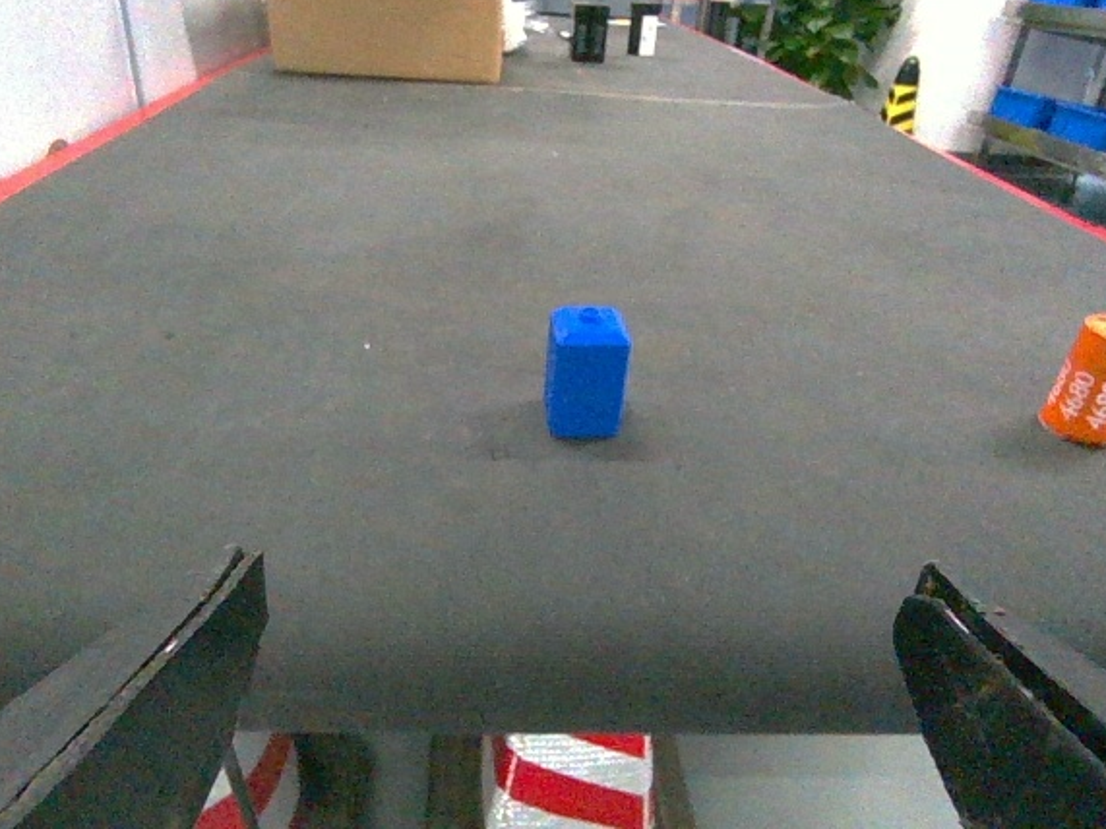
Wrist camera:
Sweeping across the image from its right edge, which of the blue block located at (x=589, y=339) or the orange cap located at (x=1083, y=411) would the gripper draw level with first? Answer: The orange cap.
Which side of the frame, left or right, is free of the orange cap located at (x=1083, y=411)? Answer: Left.
